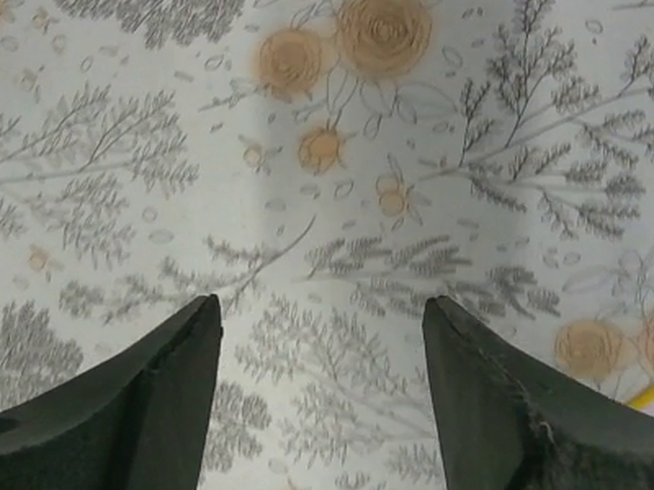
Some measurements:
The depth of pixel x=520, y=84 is 10.2 in.
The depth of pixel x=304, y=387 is 11.6 in.
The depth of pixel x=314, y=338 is 11.4 in.
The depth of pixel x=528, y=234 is 10.6 in.
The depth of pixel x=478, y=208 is 10.6 in.
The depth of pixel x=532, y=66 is 10.1 in.
